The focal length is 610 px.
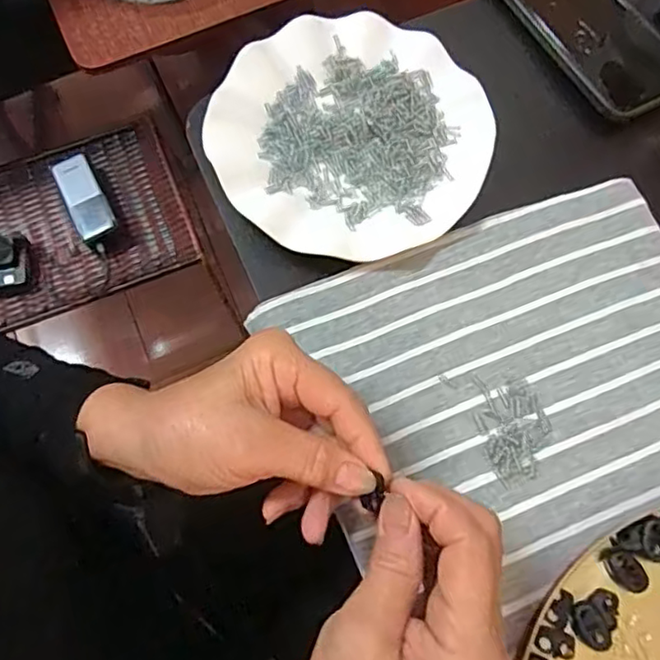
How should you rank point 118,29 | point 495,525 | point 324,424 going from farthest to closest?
point 118,29
point 324,424
point 495,525

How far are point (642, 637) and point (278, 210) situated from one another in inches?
11.87

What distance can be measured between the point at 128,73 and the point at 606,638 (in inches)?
49.52

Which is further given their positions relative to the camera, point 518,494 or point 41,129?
point 41,129

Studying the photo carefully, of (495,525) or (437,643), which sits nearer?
(437,643)

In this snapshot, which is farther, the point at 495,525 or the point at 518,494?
the point at 518,494

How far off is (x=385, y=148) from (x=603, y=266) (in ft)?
0.528

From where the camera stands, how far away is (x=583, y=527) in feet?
1.200

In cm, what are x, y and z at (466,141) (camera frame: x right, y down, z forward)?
(9.2, -12.9, 39.9)

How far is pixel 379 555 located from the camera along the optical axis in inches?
11.01

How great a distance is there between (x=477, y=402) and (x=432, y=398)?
27mm

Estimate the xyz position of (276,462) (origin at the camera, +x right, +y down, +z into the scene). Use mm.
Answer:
(-24, 56, 280)

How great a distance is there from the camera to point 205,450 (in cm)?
27.7

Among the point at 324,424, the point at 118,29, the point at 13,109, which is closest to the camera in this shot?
the point at 324,424

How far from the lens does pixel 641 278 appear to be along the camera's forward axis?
0.399 m

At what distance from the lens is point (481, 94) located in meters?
0.398

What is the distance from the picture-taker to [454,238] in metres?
0.392

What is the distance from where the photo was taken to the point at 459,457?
0.368m

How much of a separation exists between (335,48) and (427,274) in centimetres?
17.9

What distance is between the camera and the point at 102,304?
814 millimetres

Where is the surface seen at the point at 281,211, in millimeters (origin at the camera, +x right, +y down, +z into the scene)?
(-31, -78, 383)

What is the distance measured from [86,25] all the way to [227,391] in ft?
2.012

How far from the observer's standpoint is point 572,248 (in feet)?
1.321
